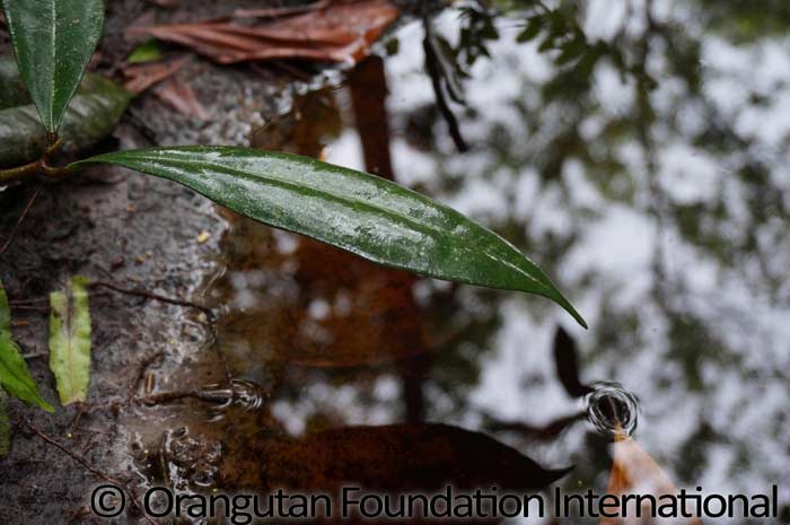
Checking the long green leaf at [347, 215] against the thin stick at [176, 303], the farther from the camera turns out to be the thin stick.
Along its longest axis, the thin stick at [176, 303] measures 2.1 in.
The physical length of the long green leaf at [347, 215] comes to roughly 5.6 in.
